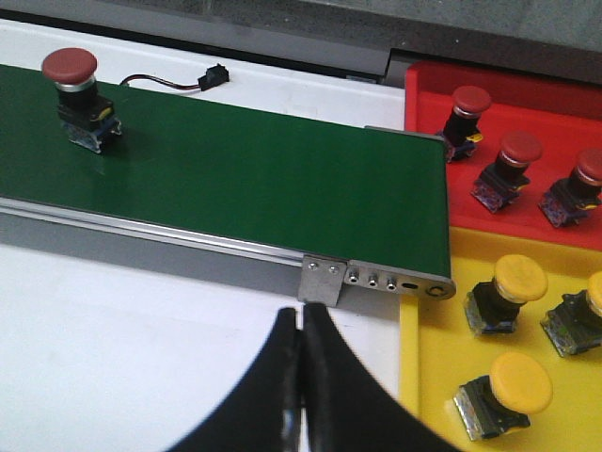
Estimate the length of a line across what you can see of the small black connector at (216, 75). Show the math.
Actual size ≈ 3.8 cm
Opposite edges: (198, 83), (227, 71)
Size in pixels = √((227 − 198)² + (83 − 71)²) = 31 px
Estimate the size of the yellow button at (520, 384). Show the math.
Actual size ≈ 3.5 cm
Opposite edges: (512, 410), (530, 357)
Size in pixels = √((530 − 512)² + (410 − 357)²) = 56 px
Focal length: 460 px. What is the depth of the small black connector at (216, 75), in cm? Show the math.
Distance = focal length × actual size / size in pixels = 460 × 3.8 / 31 = 56.4 cm
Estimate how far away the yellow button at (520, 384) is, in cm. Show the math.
Distance = focal length × actual size / size in pixels = 460 × 3.5 / 56 = 28.8 cm
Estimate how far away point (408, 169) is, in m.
0.403
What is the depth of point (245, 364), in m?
0.359
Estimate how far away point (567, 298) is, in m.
0.370
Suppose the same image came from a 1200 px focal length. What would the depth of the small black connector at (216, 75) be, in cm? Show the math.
Distance = focal length × actual size / size in pixels = 1200 × 3.8 / 31 = 147.1 cm
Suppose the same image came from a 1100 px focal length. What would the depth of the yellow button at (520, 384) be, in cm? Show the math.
Distance = focal length × actual size / size in pixels = 1100 × 3.5 / 56 = 68.8 cm
